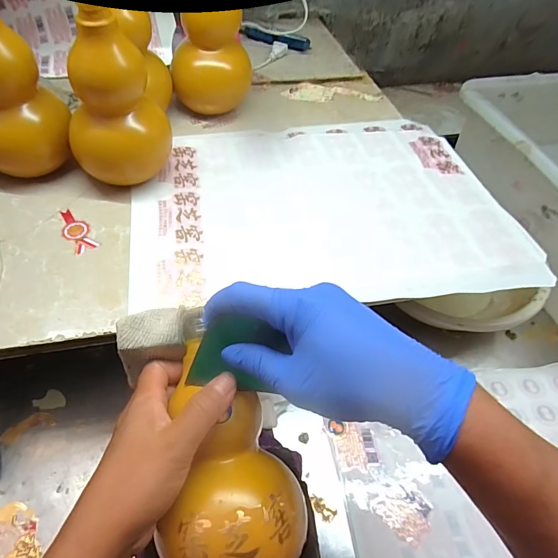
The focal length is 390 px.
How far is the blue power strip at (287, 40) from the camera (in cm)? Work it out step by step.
Endpoints: (240, 30), (310, 46)
Physical size: about 11.1 cm
Apparent size = sqrt((310 - 240)^2 + (46 - 30)^2) = 72 px
Depth = focal length * physical size / apparent size = 390 * 11.1 / 72 = 60.1 cm
